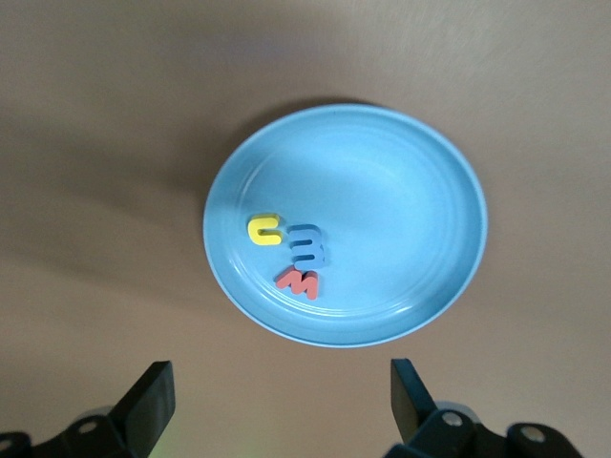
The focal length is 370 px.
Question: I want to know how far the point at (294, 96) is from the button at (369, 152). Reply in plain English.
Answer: There isn't a button in this view.

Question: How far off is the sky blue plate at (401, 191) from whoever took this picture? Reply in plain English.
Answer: The distance between the lens and the sky blue plate at (401, 191) is 26.0 centimetres.

